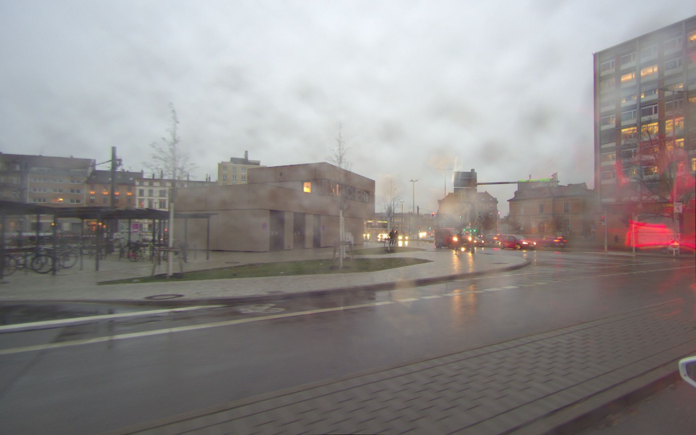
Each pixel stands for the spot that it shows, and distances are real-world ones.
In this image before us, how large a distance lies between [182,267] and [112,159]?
578 inches

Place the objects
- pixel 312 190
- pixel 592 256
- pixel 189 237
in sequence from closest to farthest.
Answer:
pixel 189 237, pixel 312 190, pixel 592 256

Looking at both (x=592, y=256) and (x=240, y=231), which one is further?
(x=592, y=256)

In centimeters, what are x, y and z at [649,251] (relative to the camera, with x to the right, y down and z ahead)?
(2210, 222, 2638)

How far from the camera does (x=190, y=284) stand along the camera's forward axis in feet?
31.8

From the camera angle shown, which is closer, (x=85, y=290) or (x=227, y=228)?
(x=85, y=290)

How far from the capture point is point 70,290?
873 cm

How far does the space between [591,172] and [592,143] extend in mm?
5765

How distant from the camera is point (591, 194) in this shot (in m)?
74.7

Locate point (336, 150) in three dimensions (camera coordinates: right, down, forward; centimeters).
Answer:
(-58, -274, 1476)

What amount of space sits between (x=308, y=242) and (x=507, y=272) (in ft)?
65.9

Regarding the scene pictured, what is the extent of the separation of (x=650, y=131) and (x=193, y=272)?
83.5 metres

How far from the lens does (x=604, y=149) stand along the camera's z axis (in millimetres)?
72993

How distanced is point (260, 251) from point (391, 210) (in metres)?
10.4

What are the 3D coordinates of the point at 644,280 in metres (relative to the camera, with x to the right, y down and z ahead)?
(21.65, 4.29, 26.32)

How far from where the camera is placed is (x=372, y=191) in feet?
145

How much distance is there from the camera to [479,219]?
77.9 m

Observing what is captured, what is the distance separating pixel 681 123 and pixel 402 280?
11.2m

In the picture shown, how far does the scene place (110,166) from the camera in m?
24.6

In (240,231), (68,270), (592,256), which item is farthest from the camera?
(592,256)

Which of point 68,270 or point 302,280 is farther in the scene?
point 68,270

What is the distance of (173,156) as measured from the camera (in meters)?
12.6

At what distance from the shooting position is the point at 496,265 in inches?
547
